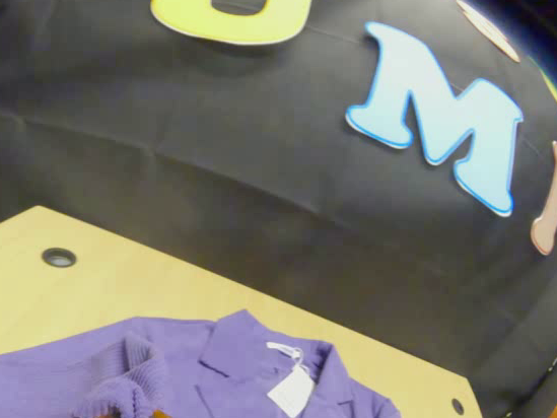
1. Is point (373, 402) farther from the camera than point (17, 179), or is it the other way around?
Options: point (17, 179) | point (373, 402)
point (17, 179)
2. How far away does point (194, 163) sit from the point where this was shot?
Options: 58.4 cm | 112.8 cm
58.4 cm
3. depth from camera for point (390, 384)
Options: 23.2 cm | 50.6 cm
50.6 cm
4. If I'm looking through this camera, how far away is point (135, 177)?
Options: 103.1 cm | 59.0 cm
59.0 cm
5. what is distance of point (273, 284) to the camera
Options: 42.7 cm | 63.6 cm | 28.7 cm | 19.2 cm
63.6 cm
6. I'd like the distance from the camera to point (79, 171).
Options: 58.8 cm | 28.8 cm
58.8 cm
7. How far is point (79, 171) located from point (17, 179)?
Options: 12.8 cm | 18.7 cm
18.7 cm
